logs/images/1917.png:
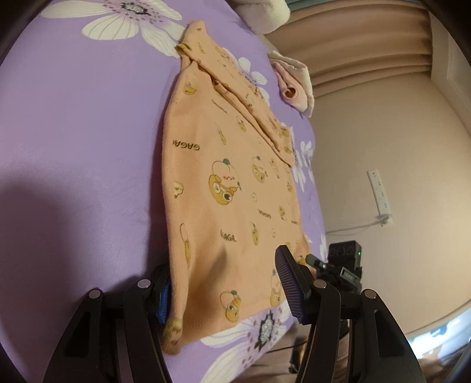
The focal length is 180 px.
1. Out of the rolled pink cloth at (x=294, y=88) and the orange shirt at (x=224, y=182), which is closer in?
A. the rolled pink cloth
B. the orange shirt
B.
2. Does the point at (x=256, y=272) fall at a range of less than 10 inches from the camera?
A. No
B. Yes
B.
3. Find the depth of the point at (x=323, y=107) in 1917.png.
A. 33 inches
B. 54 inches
B.
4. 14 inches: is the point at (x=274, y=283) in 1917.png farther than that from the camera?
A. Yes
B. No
B.
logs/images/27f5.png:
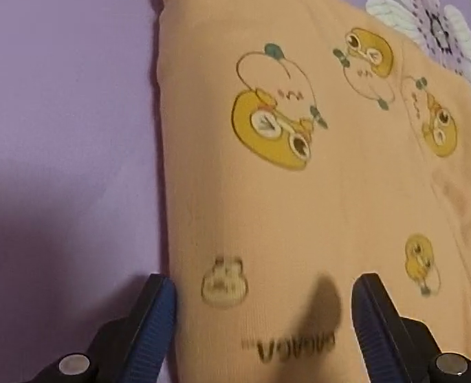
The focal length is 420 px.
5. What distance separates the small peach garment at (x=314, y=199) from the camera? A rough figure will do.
6 inches.
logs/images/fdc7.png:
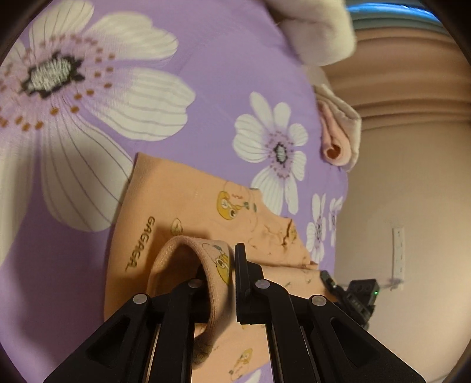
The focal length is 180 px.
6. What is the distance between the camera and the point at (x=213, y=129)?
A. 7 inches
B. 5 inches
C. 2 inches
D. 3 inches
A.
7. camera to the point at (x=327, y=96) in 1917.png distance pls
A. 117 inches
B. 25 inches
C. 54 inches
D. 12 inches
C.
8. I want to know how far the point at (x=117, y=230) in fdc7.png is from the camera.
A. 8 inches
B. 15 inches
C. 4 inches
C.
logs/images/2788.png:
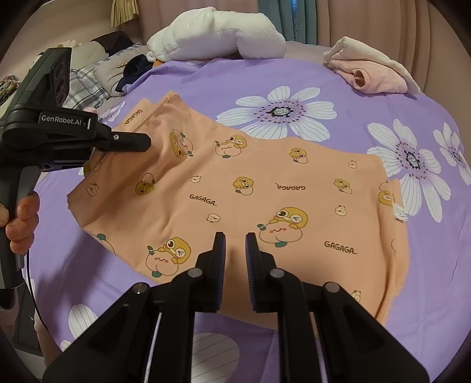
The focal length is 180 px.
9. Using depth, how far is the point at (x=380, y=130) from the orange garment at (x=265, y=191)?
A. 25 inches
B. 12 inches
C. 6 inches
B.
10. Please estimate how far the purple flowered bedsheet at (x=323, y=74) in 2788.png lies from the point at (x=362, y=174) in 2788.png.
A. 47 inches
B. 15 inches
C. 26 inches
B.
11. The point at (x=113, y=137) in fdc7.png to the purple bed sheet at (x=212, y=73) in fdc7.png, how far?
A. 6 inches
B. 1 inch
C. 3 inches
A.
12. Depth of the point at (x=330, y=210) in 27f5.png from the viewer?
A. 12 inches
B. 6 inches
B.
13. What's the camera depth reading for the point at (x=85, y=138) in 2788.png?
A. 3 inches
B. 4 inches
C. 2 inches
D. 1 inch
B.
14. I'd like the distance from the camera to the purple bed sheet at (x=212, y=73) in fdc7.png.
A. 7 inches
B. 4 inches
A.
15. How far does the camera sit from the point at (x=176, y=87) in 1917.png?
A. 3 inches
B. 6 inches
B.
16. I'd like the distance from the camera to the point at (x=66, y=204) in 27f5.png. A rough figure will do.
5 inches.
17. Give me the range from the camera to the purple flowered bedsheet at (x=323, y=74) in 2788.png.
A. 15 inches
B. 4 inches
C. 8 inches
A.
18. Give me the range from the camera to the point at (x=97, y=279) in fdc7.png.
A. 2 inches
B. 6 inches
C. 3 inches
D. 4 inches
C.
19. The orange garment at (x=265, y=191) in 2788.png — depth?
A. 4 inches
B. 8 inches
B.
